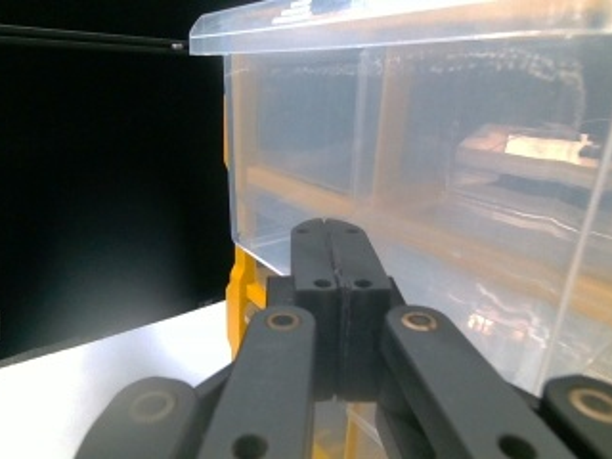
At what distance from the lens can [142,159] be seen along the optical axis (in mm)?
1183

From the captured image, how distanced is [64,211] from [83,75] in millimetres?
355

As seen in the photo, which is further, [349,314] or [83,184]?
[83,184]

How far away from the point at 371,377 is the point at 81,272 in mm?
1257

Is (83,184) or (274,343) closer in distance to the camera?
(274,343)

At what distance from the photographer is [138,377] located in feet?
1.286

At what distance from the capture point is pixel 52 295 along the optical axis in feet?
3.682

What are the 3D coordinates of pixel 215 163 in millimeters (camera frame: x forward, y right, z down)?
(1349, -298, -216)

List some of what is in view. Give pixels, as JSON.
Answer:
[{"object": "clear drawer", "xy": [459, 144]}]

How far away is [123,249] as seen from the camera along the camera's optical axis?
1217 millimetres

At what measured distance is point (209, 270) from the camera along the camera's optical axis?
144.0cm

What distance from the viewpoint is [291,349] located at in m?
0.064

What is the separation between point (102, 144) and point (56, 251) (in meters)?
0.316

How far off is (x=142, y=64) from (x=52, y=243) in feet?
1.792

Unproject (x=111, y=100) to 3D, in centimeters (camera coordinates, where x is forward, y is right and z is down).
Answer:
(108.6, -52.0, -34.6)

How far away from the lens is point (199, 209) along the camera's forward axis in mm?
1354

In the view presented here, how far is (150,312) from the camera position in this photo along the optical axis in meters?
1.342

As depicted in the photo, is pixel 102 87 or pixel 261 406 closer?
pixel 261 406
